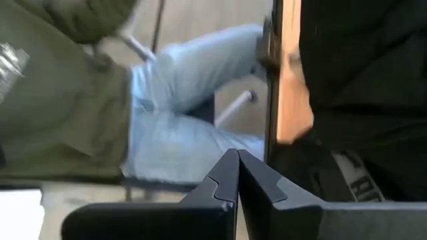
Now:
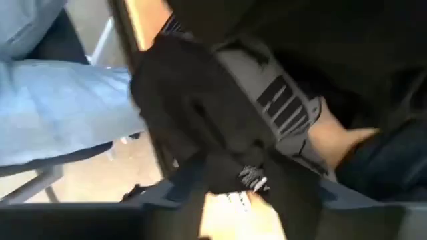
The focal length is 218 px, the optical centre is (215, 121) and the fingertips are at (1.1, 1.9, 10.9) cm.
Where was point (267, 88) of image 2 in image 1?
[357, 180]
